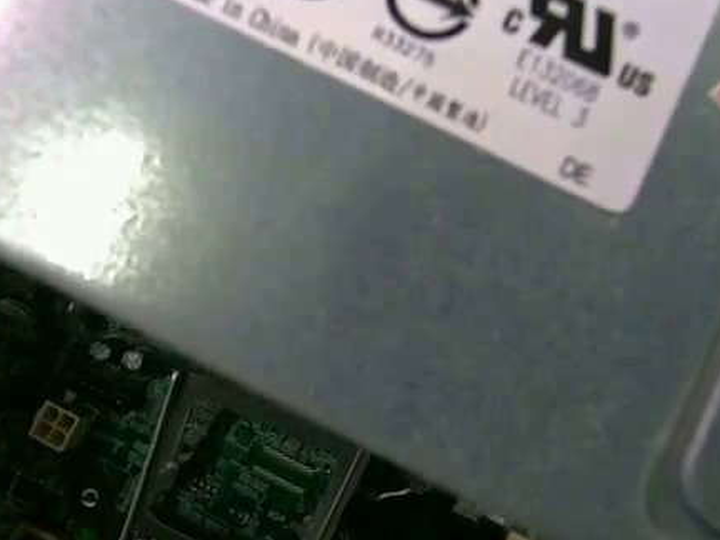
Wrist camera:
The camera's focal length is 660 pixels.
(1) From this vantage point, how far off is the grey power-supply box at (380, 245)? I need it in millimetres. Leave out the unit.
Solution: 40
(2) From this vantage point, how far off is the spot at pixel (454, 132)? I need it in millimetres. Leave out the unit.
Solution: 41
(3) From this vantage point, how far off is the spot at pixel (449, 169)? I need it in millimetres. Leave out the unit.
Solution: 41
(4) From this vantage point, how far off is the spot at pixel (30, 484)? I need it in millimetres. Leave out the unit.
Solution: 169
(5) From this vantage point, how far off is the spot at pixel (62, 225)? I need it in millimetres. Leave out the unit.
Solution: 39
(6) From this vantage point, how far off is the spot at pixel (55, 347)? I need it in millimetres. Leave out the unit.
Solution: 173
